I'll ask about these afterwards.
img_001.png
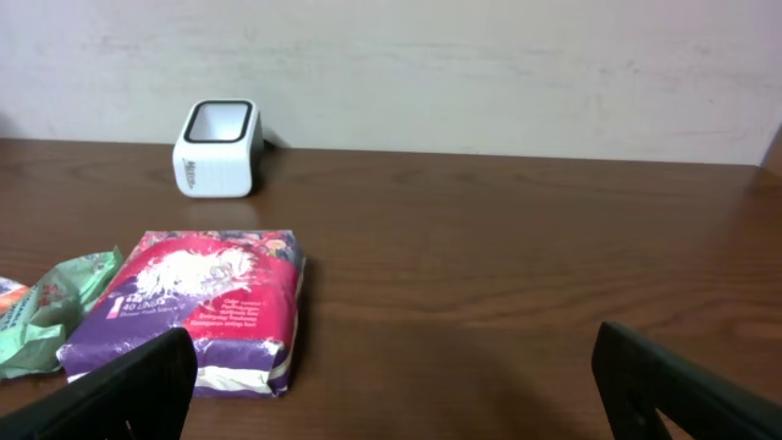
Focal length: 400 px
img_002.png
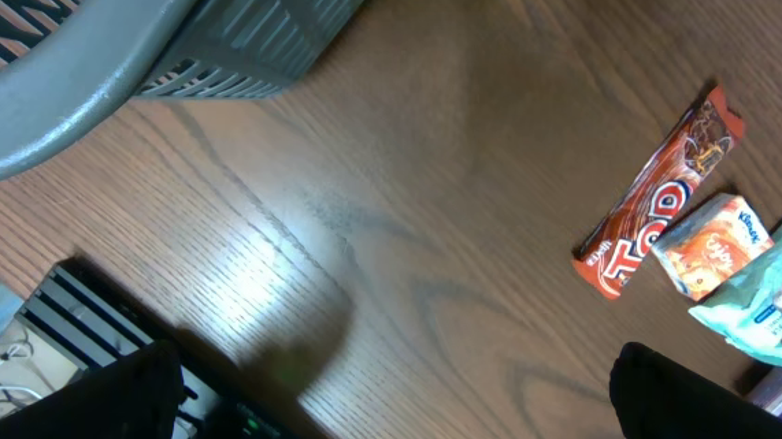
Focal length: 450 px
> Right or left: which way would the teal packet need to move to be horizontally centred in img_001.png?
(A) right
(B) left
(A)
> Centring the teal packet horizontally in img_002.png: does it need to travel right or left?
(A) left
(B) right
(A)
